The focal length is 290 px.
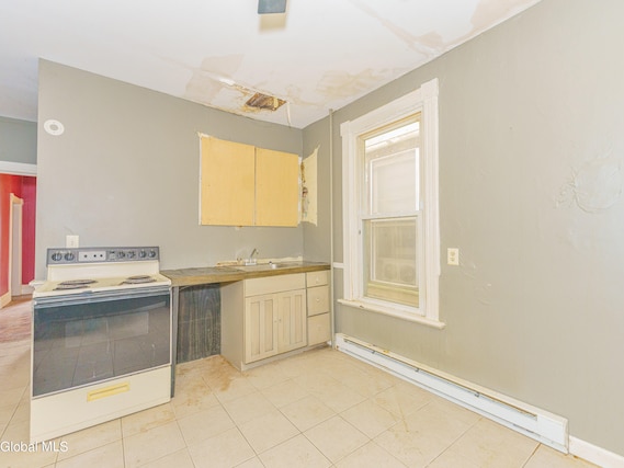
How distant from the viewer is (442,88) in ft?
7.15

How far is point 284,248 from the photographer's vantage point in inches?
137

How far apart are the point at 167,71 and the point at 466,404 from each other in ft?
11.0

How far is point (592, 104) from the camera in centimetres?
154

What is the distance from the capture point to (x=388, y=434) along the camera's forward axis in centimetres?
174

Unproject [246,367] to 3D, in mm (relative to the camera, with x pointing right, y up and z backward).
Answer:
(-588, -1189, -2560)

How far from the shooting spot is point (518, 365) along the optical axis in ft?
5.94

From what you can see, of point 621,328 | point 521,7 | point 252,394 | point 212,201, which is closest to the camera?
point 621,328

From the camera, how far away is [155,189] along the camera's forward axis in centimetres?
262

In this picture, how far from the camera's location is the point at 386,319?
260 centimetres

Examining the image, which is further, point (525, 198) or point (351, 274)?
point (351, 274)

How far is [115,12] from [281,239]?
93.1 inches

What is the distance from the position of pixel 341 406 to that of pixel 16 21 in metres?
3.27

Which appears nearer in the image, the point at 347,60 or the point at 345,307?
the point at 347,60

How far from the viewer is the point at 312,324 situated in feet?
9.77

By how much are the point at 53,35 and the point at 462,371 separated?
3.63 meters

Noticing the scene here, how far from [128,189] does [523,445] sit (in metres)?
3.31

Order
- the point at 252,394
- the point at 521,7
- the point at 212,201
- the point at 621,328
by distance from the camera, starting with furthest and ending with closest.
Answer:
1. the point at 212,201
2. the point at 252,394
3. the point at 521,7
4. the point at 621,328

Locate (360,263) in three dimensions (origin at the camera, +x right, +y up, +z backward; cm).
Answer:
(49, -30, -294)

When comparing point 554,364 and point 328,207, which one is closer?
point 554,364

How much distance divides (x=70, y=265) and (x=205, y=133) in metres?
1.64

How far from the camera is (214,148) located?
295 cm

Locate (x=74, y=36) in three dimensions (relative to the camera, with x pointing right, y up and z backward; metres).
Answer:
(-1.61, 1.33, -1.92)
